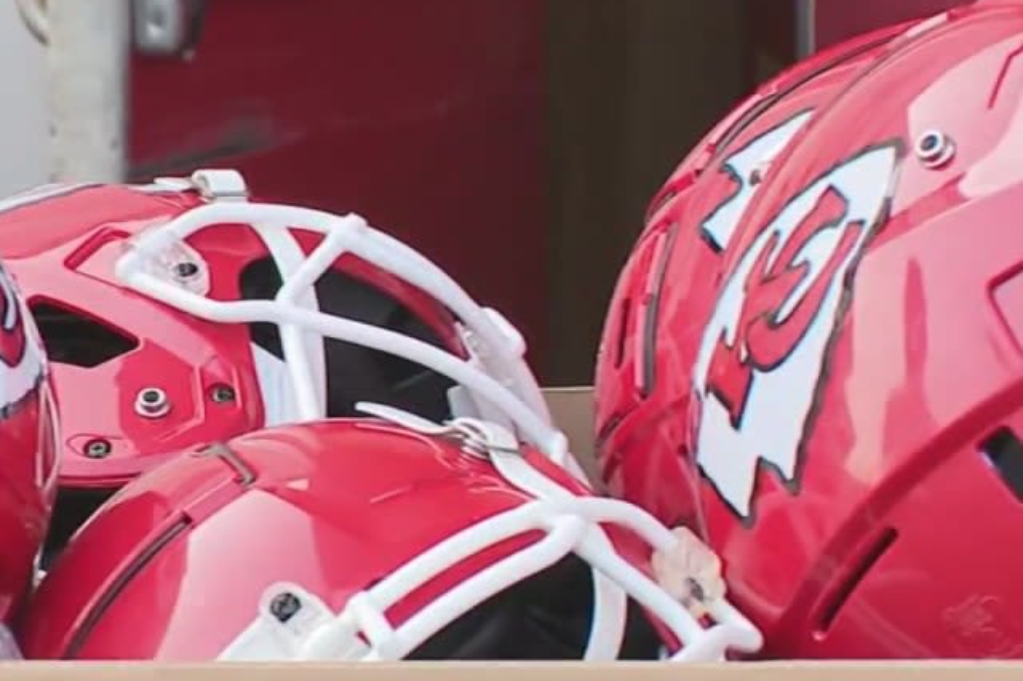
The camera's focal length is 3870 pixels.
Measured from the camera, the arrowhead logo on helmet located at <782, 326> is 115.1 cm away.
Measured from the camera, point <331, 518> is 114.4 cm away.
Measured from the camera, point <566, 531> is 112.4 cm away.
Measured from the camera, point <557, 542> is 112.1 cm away.
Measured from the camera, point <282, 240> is 138.0 cm away.
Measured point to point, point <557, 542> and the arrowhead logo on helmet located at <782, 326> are 10.0 cm apart.
